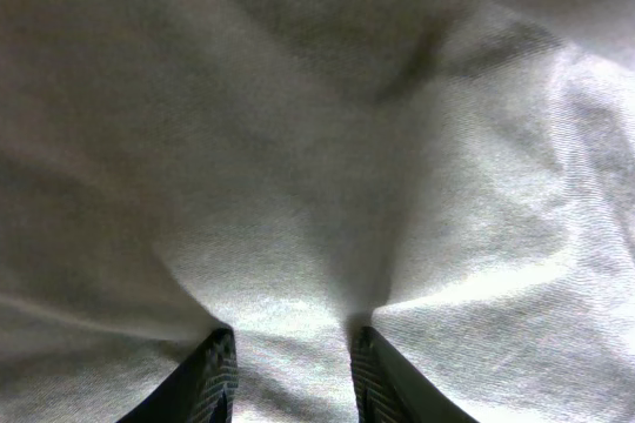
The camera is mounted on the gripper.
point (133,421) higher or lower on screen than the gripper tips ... lower
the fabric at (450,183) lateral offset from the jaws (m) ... 0.04 right
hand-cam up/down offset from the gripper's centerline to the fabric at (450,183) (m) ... 0.04 up
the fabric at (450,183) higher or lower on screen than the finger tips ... higher
